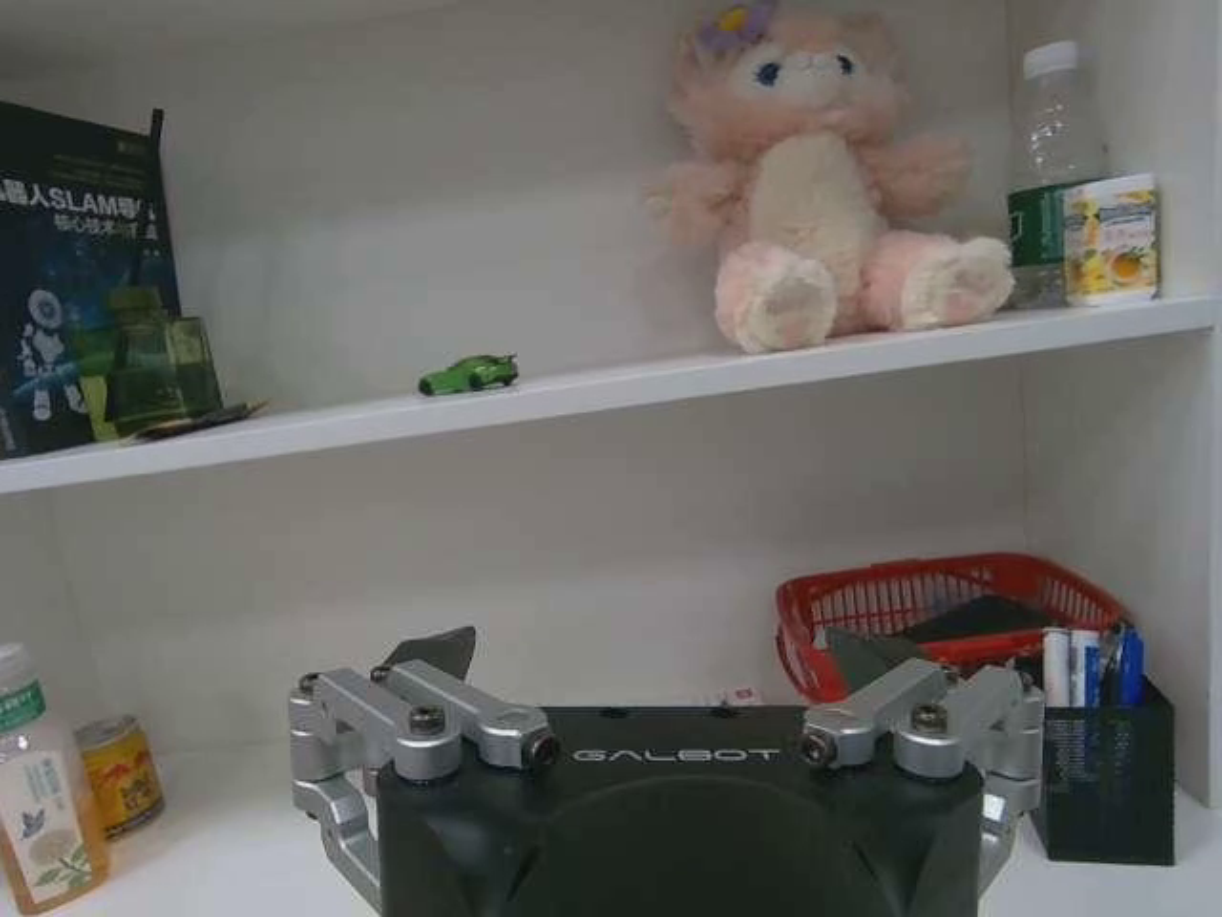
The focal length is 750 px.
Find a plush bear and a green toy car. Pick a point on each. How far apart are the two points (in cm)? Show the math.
Plush bear: pixel (787, 100), depth ≈ 55.4 cm
Green toy car: pixel (472, 373), depth ≈ 54.3 cm
Offset in the image plane ≈ 30.8 cm
Depth offset = 55.4 − 54.3 = 1.1 cm
Distance = √(offset in the image plane² + depth offset²) = √(30.8² + 1.1²) = 30.8 cm
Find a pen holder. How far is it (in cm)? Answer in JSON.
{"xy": [1110, 755], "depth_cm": 46.6}
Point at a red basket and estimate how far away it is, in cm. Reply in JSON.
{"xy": [881, 600], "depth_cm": 72.7}
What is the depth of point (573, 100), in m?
0.66
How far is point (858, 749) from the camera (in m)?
0.13
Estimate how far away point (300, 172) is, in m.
0.68
